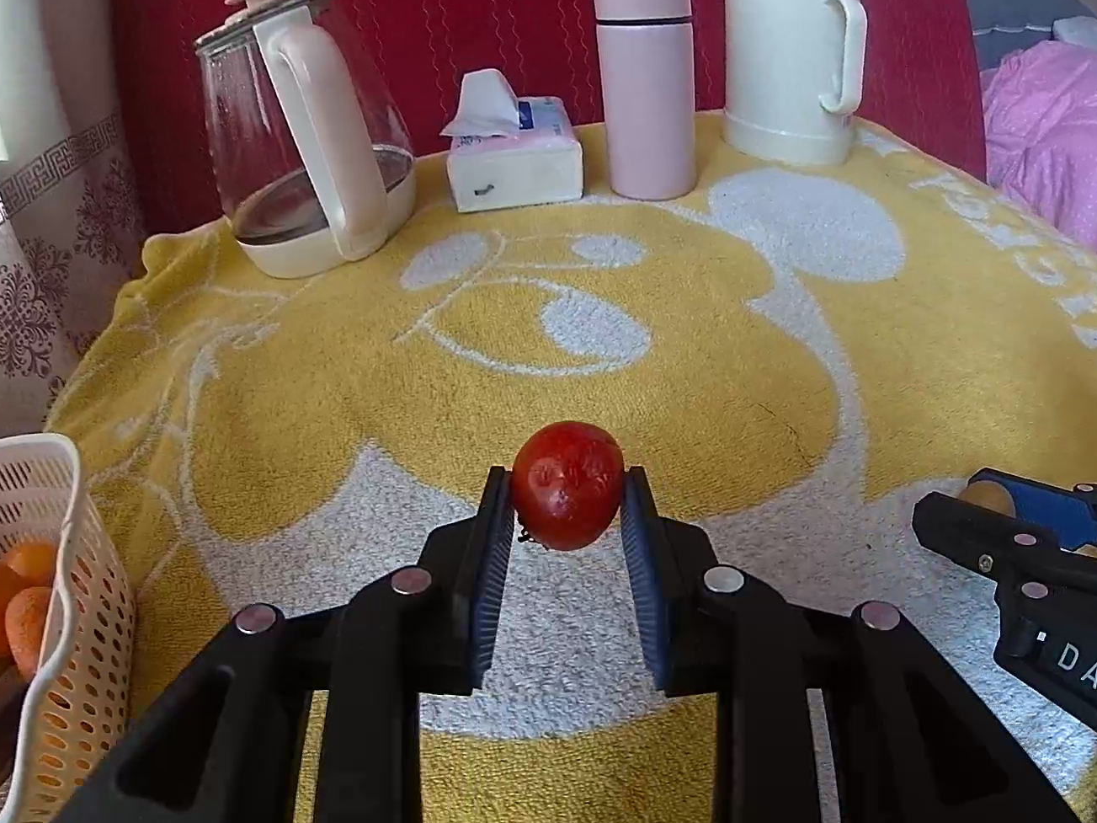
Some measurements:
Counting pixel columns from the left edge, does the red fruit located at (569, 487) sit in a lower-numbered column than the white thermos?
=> Yes.
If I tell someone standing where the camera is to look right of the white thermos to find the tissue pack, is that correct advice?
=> No.
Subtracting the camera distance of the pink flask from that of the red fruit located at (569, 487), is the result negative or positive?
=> Negative.
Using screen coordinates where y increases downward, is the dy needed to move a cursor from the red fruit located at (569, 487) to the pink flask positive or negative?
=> Negative.
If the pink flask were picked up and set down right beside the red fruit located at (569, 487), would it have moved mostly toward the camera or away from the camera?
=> Toward the camera.
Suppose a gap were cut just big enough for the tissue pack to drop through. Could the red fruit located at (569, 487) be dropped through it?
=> Yes.
